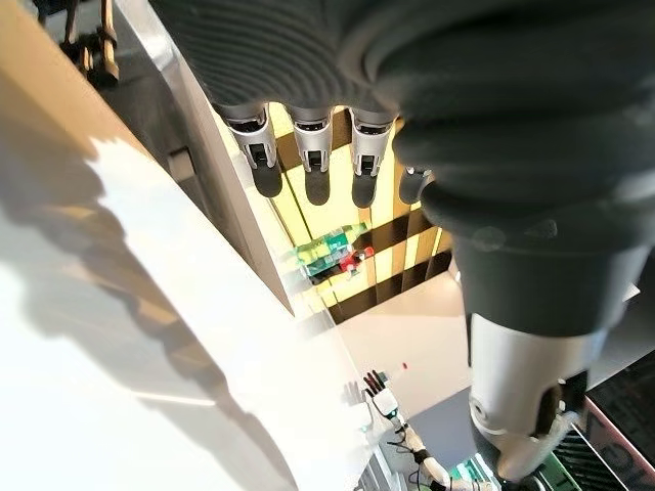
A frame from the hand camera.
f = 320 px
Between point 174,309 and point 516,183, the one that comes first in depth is point 516,183.
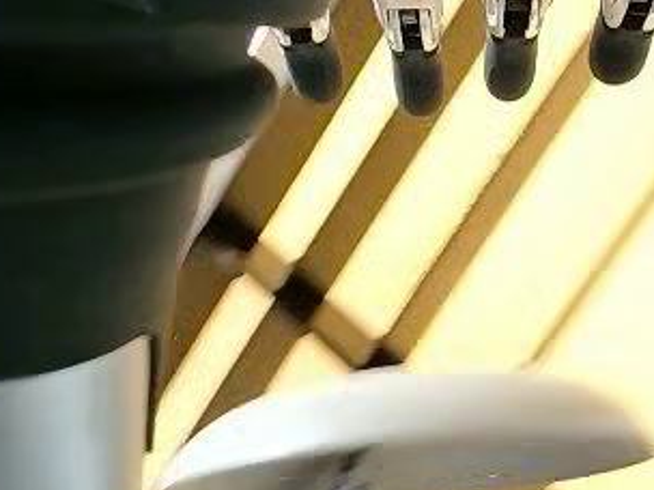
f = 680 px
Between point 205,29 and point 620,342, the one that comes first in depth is point 205,29.
